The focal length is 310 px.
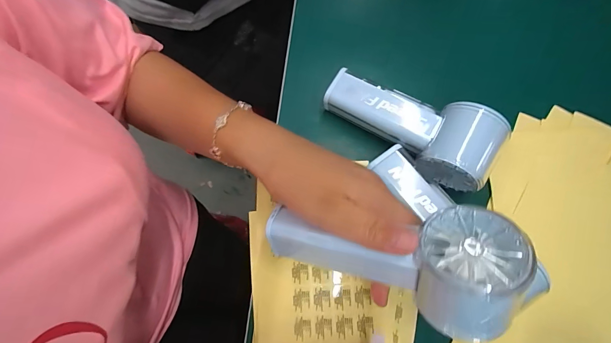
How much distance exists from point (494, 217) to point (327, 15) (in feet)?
1.04

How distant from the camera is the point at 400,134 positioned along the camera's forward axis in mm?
267

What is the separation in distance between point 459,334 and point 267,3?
0.49 meters

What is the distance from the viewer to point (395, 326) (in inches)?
10.31

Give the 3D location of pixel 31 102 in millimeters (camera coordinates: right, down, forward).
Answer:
(-159, -40, 182)

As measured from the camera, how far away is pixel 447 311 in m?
0.18

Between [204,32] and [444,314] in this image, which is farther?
[204,32]

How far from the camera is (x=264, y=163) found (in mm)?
203

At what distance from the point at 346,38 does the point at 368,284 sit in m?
0.30

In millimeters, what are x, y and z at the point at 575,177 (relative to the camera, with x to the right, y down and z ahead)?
(247, 6, 288)

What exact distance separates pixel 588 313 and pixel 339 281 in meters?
0.22

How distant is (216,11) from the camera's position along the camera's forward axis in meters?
0.44

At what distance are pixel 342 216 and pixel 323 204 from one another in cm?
1.3

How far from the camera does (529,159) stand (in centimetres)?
29.1

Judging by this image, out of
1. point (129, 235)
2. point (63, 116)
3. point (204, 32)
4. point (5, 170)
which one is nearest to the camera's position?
point (5, 170)

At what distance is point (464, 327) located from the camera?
0.18 meters

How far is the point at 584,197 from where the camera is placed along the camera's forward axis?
28.5cm

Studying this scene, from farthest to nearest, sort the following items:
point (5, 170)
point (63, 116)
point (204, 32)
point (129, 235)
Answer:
point (204, 32), point (129, 235), point (63, 116), point (5, 170)

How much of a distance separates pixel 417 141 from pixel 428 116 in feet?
0.08

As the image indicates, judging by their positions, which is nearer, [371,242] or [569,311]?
[371,242]

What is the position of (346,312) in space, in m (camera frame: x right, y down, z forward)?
(0.033, 0.115, 0.256)

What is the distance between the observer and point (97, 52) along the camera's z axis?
0.26m

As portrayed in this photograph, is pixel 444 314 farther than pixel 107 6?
No
